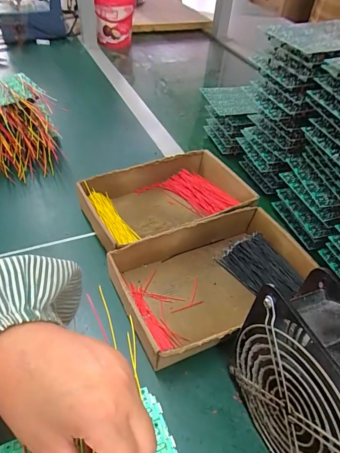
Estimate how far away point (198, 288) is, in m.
0.381
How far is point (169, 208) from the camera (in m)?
0.468
